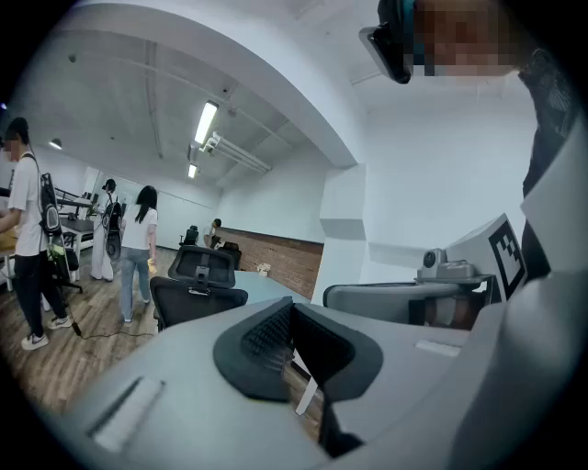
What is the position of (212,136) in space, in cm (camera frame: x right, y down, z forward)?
(-152.8, -179.8, 206.6)

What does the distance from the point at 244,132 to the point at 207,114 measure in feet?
3.280

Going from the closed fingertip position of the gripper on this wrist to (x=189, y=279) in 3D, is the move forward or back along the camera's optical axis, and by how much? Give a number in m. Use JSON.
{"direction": "forward", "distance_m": 0.456}

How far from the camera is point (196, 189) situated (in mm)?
5349

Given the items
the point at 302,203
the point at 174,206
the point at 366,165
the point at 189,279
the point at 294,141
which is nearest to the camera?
the point at 189,279

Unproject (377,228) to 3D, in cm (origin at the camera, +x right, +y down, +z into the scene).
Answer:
(75.6, -3.7, 115.9)

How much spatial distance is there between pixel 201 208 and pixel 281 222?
538.8 cm

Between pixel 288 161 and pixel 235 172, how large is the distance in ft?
8.483

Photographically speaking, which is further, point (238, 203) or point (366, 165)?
point (238, 203)

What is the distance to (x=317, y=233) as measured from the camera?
162.3 centimetres

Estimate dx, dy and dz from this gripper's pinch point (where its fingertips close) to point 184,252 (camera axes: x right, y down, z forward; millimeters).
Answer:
(-587, 56, 503)

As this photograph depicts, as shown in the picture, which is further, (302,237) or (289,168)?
(289,168)

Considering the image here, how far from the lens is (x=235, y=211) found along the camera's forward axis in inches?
152.22

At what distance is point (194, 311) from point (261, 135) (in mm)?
3062

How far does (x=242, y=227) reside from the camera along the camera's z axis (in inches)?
128.21

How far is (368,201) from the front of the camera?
1.132 m

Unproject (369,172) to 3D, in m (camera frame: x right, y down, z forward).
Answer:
(0.733, -0.586, 1.193)

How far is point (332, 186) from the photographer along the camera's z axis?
4.359 feet

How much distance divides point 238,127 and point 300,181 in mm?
1866

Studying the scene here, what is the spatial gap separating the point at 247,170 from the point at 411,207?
4178 mm

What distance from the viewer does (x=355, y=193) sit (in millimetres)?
1133

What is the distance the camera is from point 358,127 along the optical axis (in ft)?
4.017

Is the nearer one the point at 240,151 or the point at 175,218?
the point at 240,151

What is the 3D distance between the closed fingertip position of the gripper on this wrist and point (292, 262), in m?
1.882

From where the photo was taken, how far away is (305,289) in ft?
5.507

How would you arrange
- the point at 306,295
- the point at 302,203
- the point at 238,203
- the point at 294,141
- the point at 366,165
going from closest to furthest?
the point at 366,165 → the point at 306,295 → the point at 302,203 → the point at 294,141 → the point at 238,203

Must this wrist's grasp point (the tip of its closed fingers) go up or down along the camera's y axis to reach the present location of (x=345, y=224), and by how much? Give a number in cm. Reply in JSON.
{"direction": "up", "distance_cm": 12.1}
